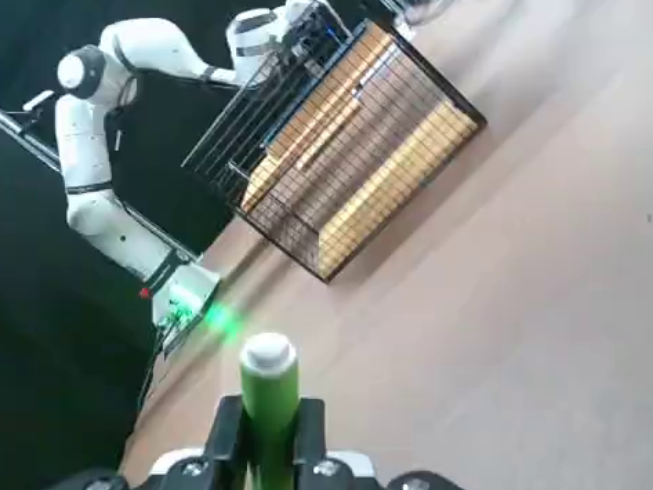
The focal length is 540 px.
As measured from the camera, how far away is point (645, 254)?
0.331m

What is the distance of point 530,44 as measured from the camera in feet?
2.331

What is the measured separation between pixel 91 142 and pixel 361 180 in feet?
2.262

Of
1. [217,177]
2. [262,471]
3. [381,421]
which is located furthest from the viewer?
[217,177]

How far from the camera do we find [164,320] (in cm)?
127.2

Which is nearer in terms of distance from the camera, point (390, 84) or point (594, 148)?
point (594, 148)

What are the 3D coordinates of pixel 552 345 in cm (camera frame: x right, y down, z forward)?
(14.3, 6.4, 34.4)

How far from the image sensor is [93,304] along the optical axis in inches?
50.73

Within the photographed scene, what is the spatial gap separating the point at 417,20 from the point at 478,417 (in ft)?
4.637

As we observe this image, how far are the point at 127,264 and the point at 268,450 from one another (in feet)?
3.941

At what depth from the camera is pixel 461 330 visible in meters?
0.430

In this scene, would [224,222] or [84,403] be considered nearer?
[84,403]

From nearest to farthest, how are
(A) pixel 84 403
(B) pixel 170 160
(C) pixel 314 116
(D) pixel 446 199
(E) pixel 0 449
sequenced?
(D) pixel 446 199 → (C) pixel 314 116 → (E) pixel 0 449 → (A) pixel 84 403 → (B) pixel 170 160

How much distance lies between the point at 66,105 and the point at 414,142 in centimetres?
81.5

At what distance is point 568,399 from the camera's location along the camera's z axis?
30.9 centimetres

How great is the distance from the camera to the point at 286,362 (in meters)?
0.134

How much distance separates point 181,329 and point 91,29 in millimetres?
1093

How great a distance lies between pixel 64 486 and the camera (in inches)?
4.04

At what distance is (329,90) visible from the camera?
0.652 meters

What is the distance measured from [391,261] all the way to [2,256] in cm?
99.3

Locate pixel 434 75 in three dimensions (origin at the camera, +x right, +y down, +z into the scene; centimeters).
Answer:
(13.7, -21.8, 68.5)

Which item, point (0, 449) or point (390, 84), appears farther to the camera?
point (0, 449)

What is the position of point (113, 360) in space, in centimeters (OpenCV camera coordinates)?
(-48.3, 26.3, 119.6)
